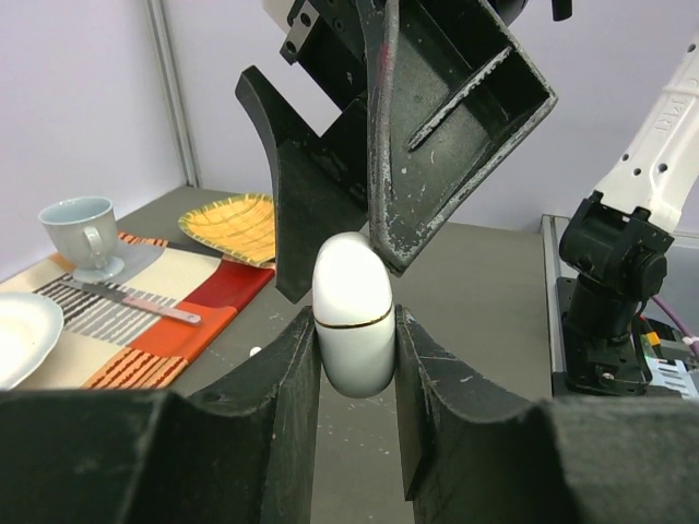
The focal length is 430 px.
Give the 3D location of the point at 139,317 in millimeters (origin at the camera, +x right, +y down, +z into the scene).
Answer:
(-258, 65, 506)

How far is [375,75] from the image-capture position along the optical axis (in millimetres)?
128

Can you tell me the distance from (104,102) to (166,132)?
0.15 meters

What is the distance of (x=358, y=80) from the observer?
208mm

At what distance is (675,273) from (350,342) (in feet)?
2.13

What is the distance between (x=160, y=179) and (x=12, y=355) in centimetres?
51.1

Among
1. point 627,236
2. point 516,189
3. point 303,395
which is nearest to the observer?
point 303,395

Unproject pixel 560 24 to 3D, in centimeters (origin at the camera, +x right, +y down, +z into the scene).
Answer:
(29.2, -33.8, 59.9)

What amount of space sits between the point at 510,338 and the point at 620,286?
5.01 inches

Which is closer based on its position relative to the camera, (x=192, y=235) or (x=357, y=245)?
(x=357, y=245)

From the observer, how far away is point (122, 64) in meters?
0.74

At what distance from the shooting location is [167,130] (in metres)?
0.86

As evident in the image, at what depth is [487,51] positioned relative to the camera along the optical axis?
0.14 m

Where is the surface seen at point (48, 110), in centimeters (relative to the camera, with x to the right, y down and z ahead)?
(-45.8, -22.7, 63.0)

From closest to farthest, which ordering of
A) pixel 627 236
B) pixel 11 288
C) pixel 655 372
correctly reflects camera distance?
pixel 627 236 → pixel 655 372 → pixel 11 288

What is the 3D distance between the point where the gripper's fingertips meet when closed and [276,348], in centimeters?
4.9

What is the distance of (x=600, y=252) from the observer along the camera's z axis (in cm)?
39.5

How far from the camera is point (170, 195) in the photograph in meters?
0.84

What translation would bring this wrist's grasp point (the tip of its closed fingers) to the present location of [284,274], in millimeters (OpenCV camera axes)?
(-34, -14, 52)

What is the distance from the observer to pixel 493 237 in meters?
0.68

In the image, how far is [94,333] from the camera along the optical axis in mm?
481

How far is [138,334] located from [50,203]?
338 mm

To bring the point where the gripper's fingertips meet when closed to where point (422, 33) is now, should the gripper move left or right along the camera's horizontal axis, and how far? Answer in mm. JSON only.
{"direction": "right", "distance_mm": 21}

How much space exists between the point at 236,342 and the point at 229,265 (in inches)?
6.23

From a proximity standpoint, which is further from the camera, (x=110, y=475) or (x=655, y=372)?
(x=655, y=372)

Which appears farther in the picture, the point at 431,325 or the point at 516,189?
the point at 516,189

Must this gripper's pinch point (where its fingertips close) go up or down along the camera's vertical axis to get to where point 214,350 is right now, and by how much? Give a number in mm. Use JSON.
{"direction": "down", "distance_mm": 76}
